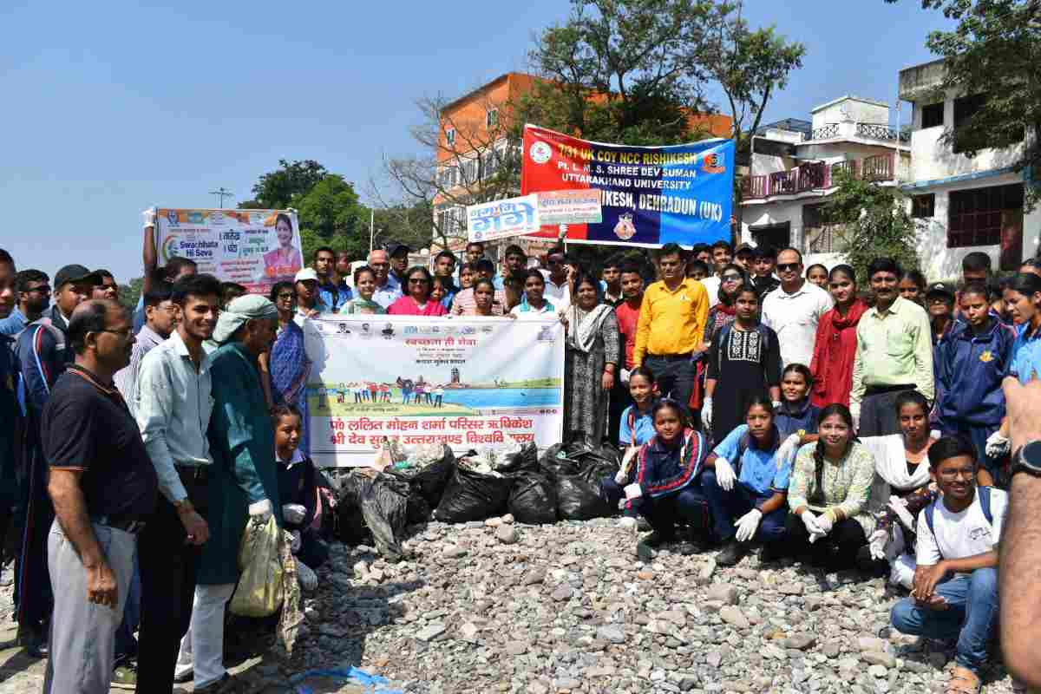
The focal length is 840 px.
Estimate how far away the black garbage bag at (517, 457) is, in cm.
701.2
